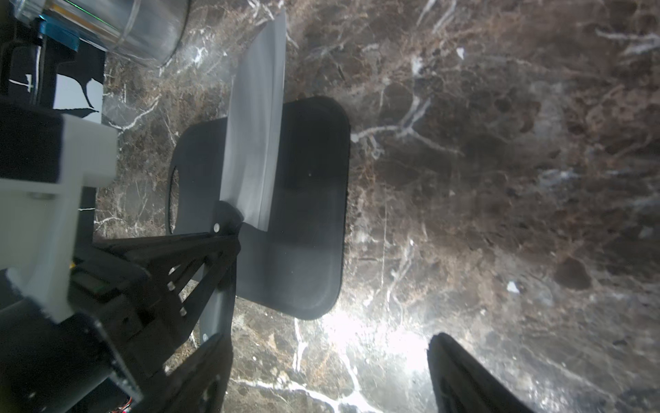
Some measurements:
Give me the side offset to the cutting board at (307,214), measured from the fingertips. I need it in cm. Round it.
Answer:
2 centimeters left.
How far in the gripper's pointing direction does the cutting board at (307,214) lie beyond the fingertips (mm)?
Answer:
131 millimeters.
